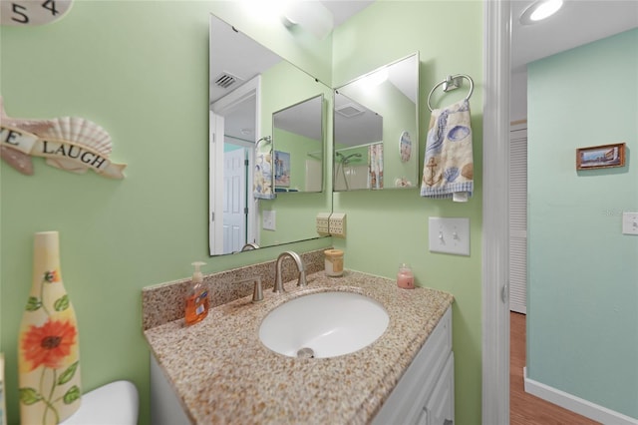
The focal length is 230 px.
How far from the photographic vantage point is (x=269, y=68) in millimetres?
939

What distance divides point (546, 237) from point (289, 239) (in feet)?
5.81

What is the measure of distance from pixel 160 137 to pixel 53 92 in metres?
0.20

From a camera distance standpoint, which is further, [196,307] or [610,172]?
[610,172]

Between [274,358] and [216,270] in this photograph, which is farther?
[216,270]

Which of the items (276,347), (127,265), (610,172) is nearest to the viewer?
(127,265)

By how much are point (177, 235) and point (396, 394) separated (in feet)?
2.29

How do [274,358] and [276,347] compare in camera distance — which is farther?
[276,347]

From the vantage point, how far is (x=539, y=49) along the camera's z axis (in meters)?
1.49

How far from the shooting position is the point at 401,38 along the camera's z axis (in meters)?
1.01

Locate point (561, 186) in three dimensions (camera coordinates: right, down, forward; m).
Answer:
(1.60, -0.17, 1.51)

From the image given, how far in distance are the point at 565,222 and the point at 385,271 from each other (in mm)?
1389

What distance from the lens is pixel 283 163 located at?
1.05 meters

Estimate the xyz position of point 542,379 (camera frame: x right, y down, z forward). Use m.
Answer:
(1.50, 1.12, 1.53)

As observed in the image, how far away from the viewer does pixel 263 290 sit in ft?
2.91

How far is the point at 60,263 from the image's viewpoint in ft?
1.63

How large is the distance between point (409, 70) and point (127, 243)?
3.82 feet

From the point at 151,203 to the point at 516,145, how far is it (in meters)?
3.55

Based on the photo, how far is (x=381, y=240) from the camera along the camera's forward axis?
107 cm

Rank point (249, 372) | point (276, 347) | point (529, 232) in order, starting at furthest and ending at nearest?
point (529, 232), point (276, 347), point (249, 372)

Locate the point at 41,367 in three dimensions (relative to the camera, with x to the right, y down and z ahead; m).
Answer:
(-0.52, 0.29, 0.43)

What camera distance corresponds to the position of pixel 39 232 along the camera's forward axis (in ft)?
1.53

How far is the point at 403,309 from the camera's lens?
746 mm
